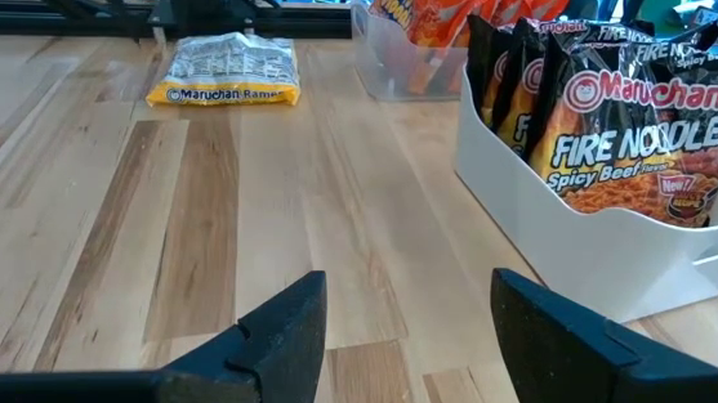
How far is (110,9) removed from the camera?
1.722ft

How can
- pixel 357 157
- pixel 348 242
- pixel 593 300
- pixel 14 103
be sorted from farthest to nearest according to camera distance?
pixel 14 103
pixel 357 157
pixel 348 242
pixel 593 300

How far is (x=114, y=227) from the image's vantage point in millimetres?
268

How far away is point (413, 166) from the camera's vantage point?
34.3 cm

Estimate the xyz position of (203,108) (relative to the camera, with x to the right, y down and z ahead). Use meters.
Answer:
(-0.146, -0.087, 0.399)

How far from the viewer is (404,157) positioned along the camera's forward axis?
1.159ft

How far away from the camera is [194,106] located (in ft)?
1.314

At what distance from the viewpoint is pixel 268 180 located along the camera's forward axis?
317 millimetres

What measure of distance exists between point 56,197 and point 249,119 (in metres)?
0.164

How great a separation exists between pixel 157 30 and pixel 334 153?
1.044ft

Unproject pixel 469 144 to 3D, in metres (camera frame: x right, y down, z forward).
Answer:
(0.082, -0.042, 0.308)

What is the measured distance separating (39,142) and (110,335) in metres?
0.213

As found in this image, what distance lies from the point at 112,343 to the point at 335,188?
170 millimetres

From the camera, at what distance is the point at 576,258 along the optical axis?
21.8 cm

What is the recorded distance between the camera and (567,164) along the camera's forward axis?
24.9cm

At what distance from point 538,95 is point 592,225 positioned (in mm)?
93

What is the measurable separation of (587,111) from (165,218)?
10.60 inches

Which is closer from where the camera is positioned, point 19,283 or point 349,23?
point 19,283

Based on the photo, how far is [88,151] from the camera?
331 millimetres

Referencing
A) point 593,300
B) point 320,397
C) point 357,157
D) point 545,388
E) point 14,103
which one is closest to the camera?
point 545,388

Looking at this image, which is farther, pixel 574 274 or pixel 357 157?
pixel 357 157

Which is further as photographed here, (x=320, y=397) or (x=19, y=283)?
(x=19, y=283)

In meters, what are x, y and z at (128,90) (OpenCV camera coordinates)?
(-0.225, -0.108, 0.417)
